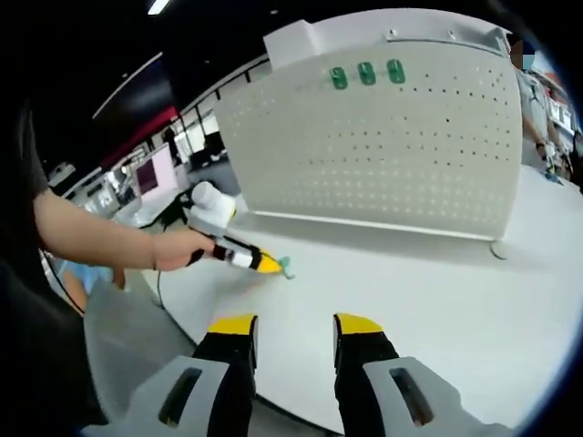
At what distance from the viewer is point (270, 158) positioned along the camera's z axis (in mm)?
455

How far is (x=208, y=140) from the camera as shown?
8.684ft

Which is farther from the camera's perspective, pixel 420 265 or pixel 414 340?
pixel 420 265

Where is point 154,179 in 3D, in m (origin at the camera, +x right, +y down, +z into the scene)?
(-0.703, -0.229, 0.762)

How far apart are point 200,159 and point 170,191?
90.15 inches

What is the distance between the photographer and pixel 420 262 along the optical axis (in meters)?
0.285

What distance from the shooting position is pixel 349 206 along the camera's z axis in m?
0.415

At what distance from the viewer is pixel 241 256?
300 mm

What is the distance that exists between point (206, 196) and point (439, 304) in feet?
1.234

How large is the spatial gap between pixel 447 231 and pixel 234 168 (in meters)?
0.582

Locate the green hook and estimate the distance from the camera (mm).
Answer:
(285,267), 364 mm

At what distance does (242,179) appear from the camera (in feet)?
1.822

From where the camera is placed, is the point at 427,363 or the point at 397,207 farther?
the point at 397,207

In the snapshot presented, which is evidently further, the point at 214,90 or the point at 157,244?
the point at 214,90

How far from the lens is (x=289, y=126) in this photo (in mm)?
374

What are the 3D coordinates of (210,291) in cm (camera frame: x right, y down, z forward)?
(-17.4, 13.8, 35.6)

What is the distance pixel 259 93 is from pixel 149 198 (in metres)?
0.829

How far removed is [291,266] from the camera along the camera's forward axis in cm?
37.1
